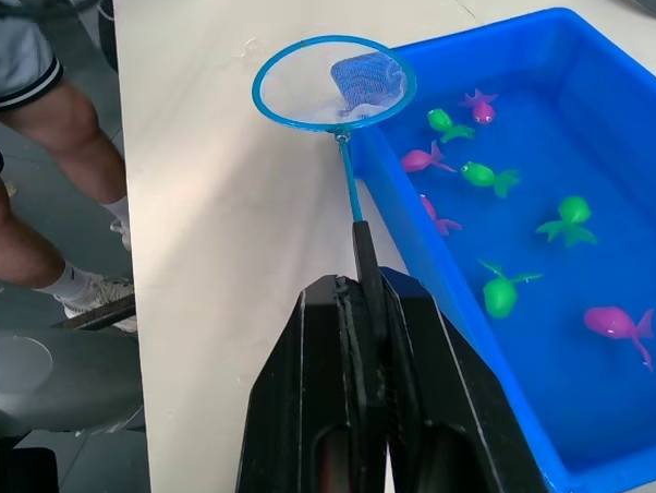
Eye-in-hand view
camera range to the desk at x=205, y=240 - 0.32 m.
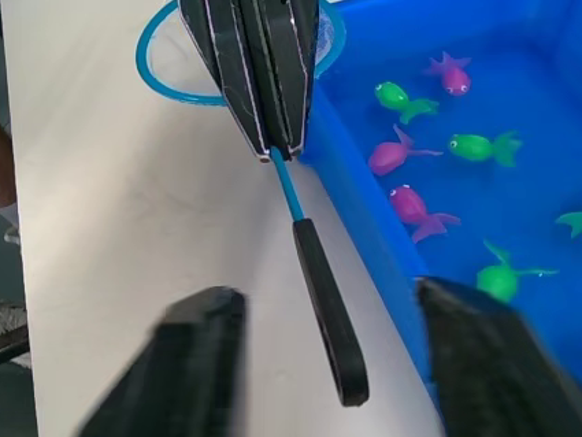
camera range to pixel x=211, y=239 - 0.32 m.
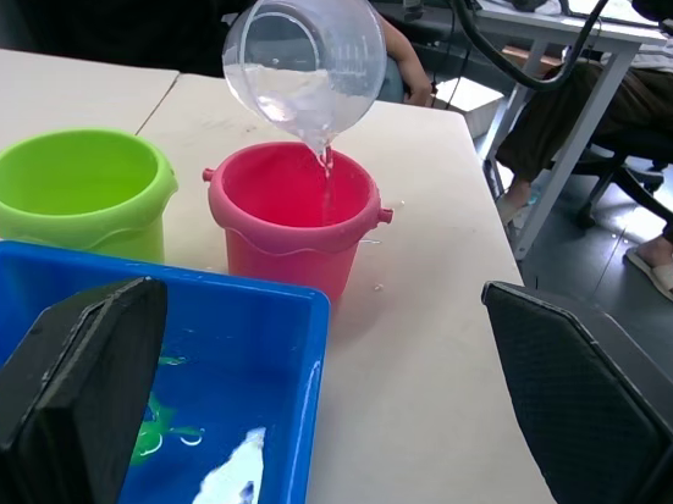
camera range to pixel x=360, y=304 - 0.38 m.
